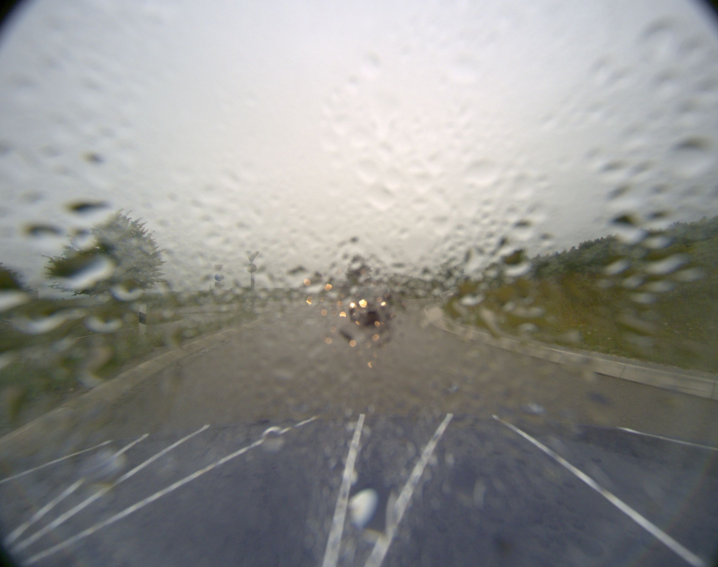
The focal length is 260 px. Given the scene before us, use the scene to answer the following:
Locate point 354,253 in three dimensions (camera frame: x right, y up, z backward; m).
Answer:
(-0.58, 3.91, -34.14)

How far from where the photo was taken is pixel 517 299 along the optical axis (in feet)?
35.5

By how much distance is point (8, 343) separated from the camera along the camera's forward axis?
714 cm

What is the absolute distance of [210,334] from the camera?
8594 millimetres

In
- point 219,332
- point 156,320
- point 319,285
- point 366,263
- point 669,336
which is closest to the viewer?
point 669,336

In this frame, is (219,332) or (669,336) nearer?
(669,336)

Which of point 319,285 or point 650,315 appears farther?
point 319,285

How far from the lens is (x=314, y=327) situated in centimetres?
1029

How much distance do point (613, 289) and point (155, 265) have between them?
22.4 metres

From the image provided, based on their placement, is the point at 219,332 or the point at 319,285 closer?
the point at 219,332

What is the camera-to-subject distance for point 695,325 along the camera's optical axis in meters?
5.44

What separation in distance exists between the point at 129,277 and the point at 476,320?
18.0m

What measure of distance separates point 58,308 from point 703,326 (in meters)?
37.7

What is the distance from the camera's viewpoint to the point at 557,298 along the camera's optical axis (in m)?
9.44

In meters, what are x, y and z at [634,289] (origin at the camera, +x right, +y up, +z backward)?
(8.91, -0.20, -8.20)

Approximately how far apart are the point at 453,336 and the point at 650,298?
5.71m

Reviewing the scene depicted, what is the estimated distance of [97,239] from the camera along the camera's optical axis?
552 inches

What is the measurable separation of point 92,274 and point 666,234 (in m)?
78.7

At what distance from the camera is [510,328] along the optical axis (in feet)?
23.7

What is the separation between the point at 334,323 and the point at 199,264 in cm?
1276

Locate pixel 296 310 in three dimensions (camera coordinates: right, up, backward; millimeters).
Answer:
(-4529, -1995, -19147)

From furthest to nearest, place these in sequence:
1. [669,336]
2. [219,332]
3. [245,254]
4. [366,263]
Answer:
[366,263], [245,254], [219,332], [669,336]

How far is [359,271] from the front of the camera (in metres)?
32.4
